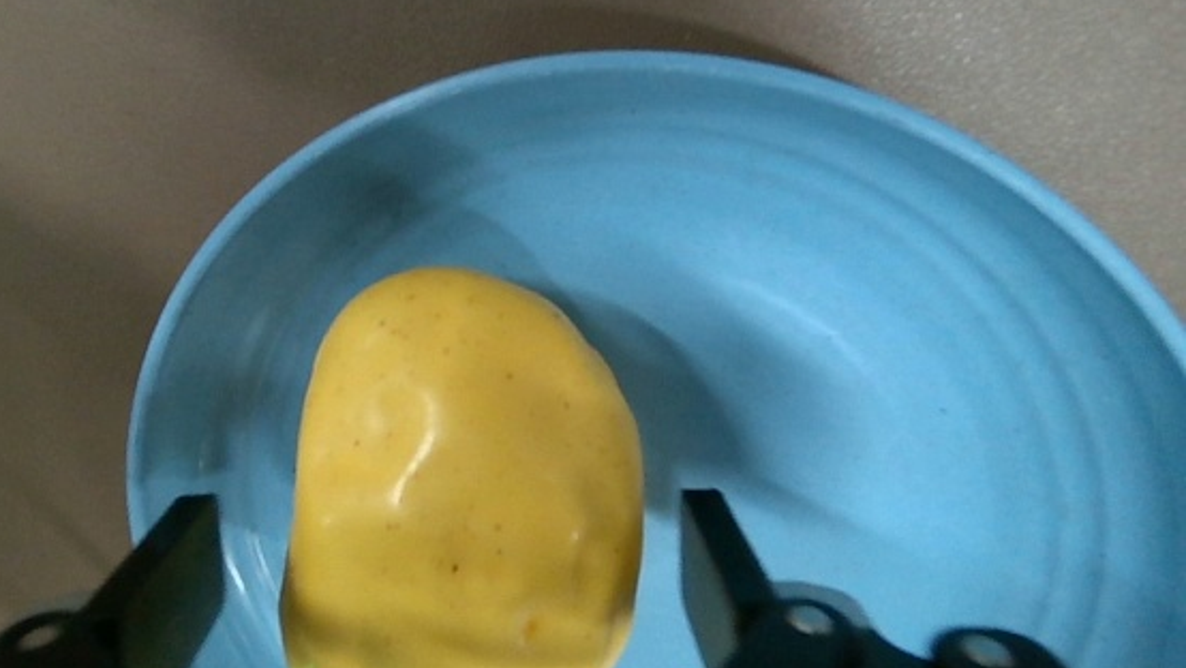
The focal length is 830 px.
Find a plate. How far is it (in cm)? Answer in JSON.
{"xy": [844, 341], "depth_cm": 14.3}
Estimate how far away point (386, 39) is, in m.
0.152
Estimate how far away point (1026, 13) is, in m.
0.129
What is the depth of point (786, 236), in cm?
13.9
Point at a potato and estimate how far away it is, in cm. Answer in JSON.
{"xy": [459, 506], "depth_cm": 11.6}
